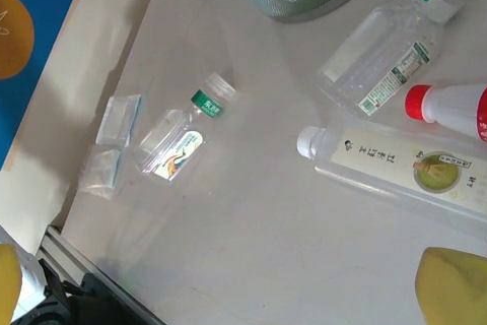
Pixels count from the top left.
1. Does a rightward nudge carry the cream-labelled bottle @ <477, 189> toward the centre or away from the centre of the image?
away from the centre
2. If you push the white-capped bottle @ <396, 42> sideways from its left side, as seen from the camera, does it move away from the gripper or toward the gripper?
away from the gripper
3. Splitting the image down the middle, would the right piece hold more or less of the cream-labelled bottle @ <477, 189> than the left piece?
more
